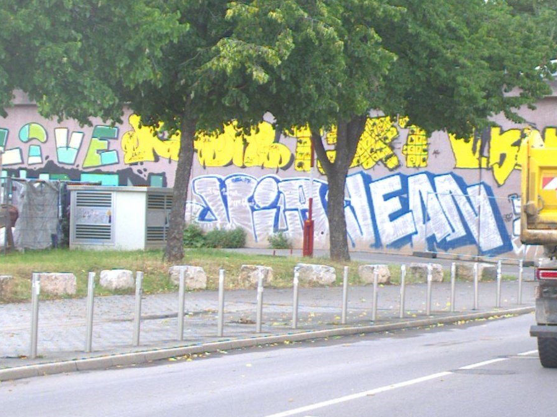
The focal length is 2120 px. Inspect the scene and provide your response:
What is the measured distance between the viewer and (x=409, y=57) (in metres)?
44.1

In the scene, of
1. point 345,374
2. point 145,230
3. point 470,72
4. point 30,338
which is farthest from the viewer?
point 145,230

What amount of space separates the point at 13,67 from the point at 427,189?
32.1 meters

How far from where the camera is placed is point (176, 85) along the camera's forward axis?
42481 millimetres

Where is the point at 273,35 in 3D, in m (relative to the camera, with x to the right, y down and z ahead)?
(-0.09, -3.39, 41.80)

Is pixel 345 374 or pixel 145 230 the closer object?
pixel 345 374

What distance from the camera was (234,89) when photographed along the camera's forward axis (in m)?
42.7

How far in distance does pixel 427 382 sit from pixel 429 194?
43.8 metres

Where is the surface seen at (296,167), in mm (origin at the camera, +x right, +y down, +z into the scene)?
(589, -1317, 68091)

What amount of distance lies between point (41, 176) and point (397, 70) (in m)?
16.7

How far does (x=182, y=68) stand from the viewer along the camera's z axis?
43294 mm

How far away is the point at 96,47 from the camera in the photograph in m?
34.7

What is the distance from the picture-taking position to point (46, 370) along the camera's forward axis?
70.0ft

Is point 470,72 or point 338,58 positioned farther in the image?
point 470,72

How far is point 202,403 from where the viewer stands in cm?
1869

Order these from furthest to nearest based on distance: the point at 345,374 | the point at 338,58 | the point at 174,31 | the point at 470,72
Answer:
the point at 470,72 → the point at 338,58 → the point at 174,31 → the point at 345,374

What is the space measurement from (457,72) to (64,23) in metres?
15.8

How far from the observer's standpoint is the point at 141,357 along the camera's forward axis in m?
23.8

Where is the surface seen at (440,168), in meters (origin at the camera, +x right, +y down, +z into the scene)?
(5.03, -1.22, 65.60)

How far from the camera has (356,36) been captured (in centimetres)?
4371

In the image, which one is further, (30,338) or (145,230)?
(145,230)

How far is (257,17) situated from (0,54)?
709cm

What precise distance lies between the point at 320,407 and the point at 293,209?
49578mm
